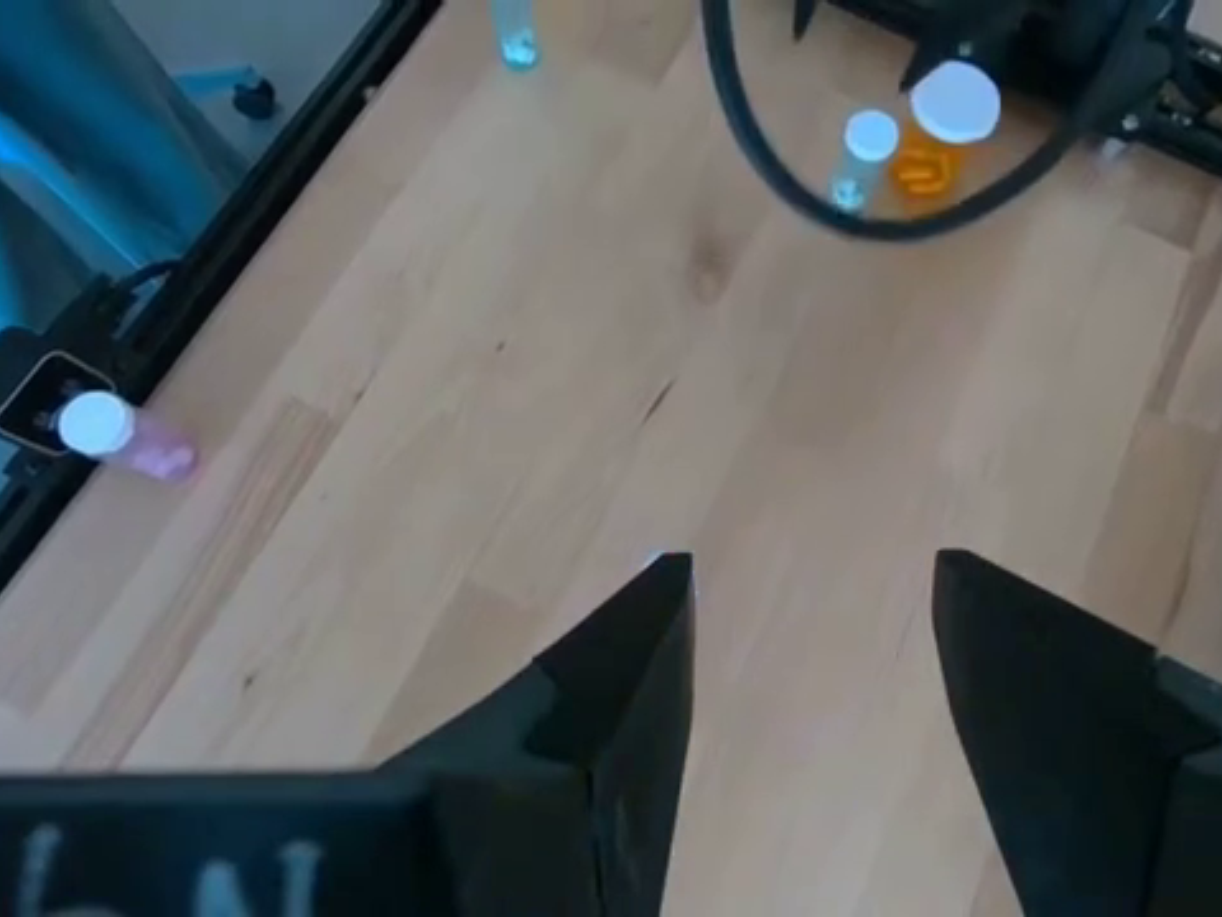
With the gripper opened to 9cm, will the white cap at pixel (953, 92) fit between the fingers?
Yes.
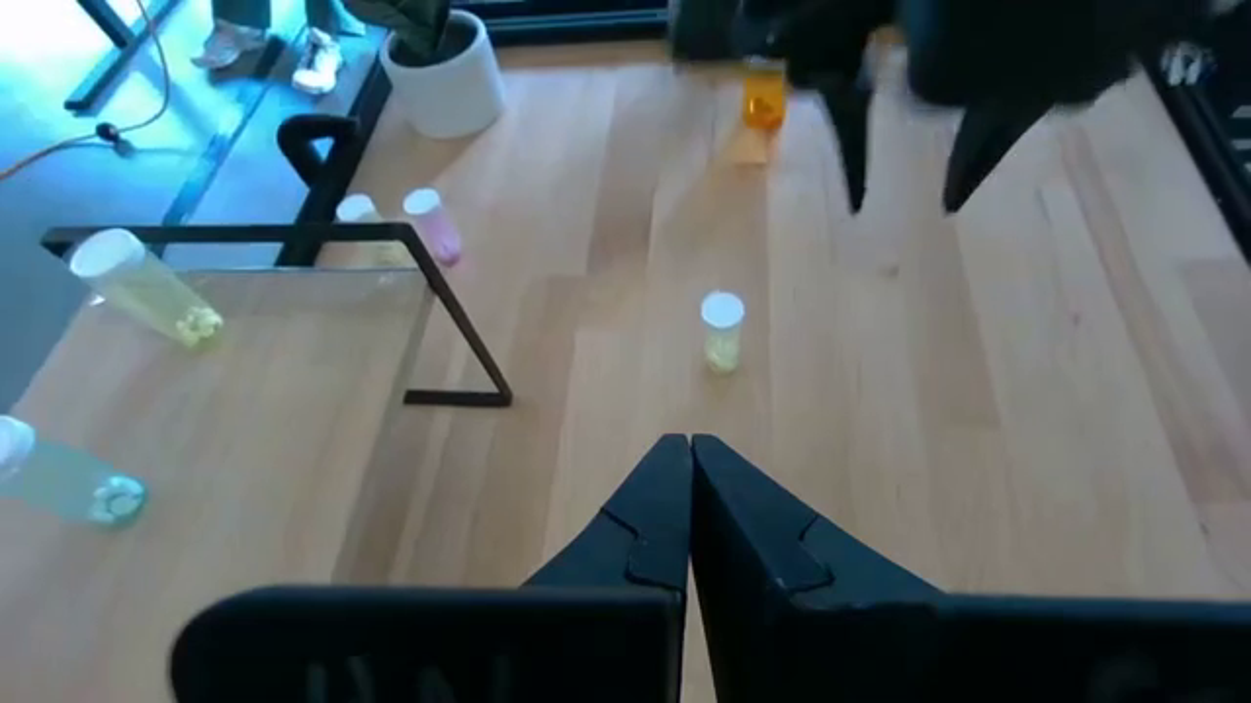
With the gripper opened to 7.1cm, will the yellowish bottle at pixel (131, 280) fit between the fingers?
Yes.
